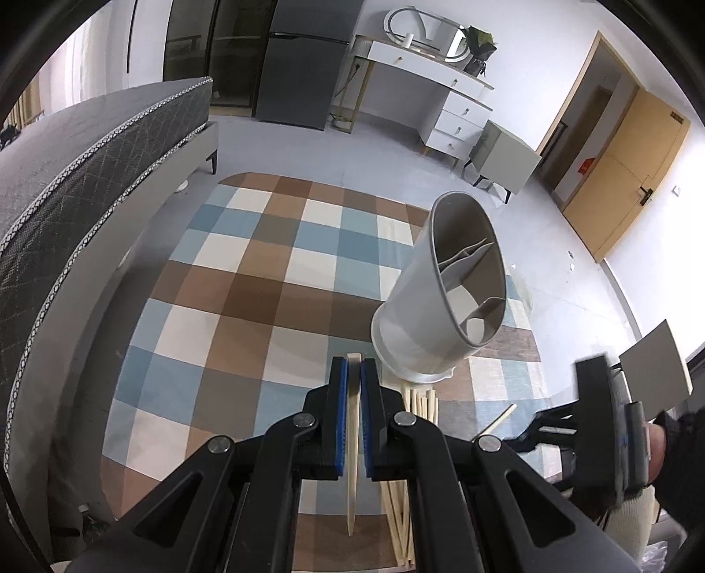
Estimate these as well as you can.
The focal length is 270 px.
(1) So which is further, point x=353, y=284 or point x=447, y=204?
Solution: point x=353, y=284
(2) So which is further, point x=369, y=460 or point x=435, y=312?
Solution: point x=435, y=312
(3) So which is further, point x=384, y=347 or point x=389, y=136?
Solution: point x=389, y=136
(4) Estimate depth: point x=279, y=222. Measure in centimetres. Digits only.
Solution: 38.9
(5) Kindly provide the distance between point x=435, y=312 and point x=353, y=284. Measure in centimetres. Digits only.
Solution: 17.0
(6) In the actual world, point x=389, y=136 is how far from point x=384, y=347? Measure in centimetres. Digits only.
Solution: 200.8
